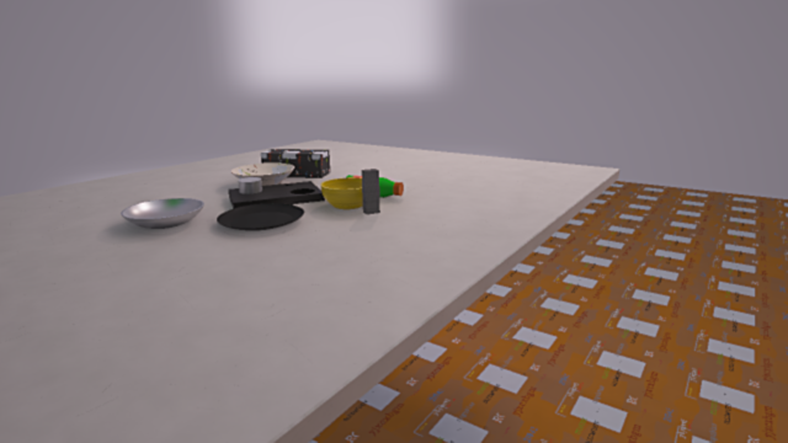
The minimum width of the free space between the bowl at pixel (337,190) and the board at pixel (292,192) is 0.02 meters.
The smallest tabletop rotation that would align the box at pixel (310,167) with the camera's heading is 78°.
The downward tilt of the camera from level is 18°.
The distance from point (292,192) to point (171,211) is 0.25 meters.
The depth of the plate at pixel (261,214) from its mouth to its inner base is 0.01 meters.
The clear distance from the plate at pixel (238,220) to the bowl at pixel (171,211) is 0.03 meters.
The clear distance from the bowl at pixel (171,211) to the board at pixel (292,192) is 0.06 meters.
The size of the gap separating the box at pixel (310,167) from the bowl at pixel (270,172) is 0.02 meters.
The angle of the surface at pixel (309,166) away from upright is 0°.
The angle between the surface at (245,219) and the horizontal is 2°.
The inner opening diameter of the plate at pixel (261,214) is 0.16 meters.
